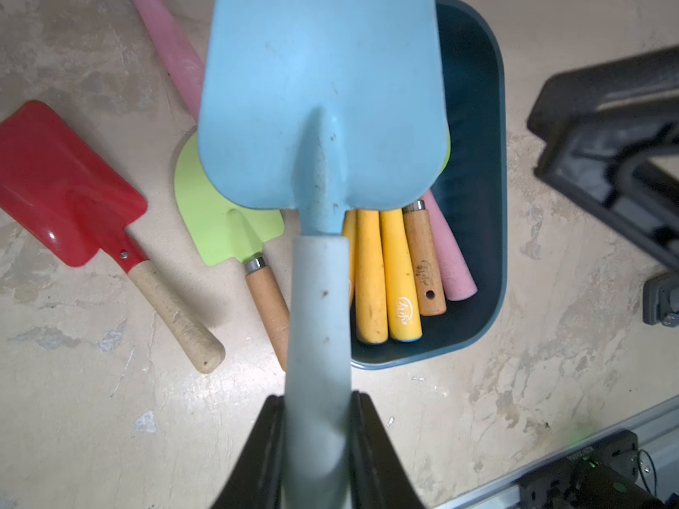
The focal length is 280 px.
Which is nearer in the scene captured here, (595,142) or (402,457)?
(595,142)

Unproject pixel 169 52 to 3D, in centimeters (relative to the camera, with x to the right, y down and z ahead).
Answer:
(-11.3, -12.5, 17.7)

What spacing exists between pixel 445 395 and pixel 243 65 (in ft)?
1.13

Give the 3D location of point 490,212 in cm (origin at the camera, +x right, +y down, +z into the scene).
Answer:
(12.4, -3.4, 24.7)

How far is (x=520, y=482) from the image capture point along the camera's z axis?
14.66 inches

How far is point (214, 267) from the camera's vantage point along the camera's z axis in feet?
0.75

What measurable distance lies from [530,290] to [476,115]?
20.9cm

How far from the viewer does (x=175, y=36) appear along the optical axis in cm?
18.1

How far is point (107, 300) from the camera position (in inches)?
7.96

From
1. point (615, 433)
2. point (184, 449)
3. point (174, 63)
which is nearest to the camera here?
point (174, 63)

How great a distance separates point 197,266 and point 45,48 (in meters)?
0.17

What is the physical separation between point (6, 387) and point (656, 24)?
74.9 centimetres

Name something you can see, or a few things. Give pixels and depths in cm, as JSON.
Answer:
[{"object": "red shovel", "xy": [52, 185], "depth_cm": 17.4}, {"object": "green shovel", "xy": [225, 216], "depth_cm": 22.2}]

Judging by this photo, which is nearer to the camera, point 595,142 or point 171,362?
point 595,142

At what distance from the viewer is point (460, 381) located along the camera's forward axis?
328 mm

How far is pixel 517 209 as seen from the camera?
33.1cm

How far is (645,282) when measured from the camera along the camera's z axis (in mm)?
419

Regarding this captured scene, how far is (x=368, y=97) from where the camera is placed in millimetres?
84
